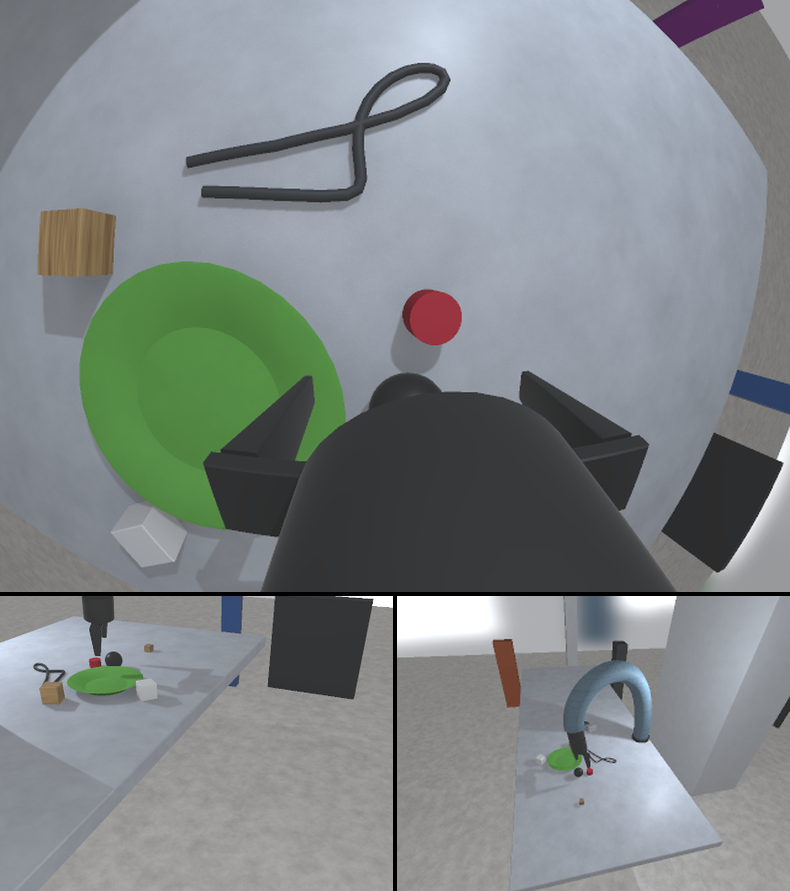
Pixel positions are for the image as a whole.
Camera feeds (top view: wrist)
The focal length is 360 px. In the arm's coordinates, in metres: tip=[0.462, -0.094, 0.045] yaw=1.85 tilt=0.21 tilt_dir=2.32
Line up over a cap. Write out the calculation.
Cap: at (432, 316)
Going straight down, the gripper lands at: (393, 355)
Gap right in the image ~ 0.016 m
Gap up in the image ~ 0.023 m
Image right, in the arm's axes = (cos(yaw), sin(yaw)) = (cos(1.85), sin(1.85)) = (-0.276, 0.961)
Image up, in the arm's axes = (-sin(yaw), cos(yaw)) = (-0.961, -0.276)
Move = gap right * image right + gap up * image up = 0.016 * (-0.276, 0.961) + 0.023 * (-0.961, -0.276) = (-0.027, 0.009) m
Goal = tip + move = (0.462, -0.094) + (-0.027, 0.009) = (0.435, -0.085) m
Length of the move = sqrt((-0.027)**2 + 0.009**2) = 0.028 m
Already lined up (within 0.02 m)? 0.028 >= 0.02, so no
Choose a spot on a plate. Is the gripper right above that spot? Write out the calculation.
Plate: at (195, 378)
Going straight down, the gripper lands at: (393, 355)
Gap right in the image ~ -0.109 m
Gap up in the image ~ -0.008 m
Image right, in the arm's axes = (cos(yaw), sin(yaw)) = (cos(1.85), sin(1.85)) = (-0.276, 0.961)
Image up, in the arm's axes = (-sin(yaw), cos(yaw)) = (-0.961, -0.276)
Move = gap right * image right + gap up * image up = -0.109 * (-0.276, 0.961) + (-0.008) * (-0.961, -0.276) = (0.038, -0.103) m
Goal = tip + move = (0.462, -0.094) + (0.038, -0.103) = (0.500, -0.197) m
Length of the move = sqrt(0.038**2 + (-0.103)**2) = 0.110 m
Lined up (within 0.02 m)? 0.110 >= 0.02, so no
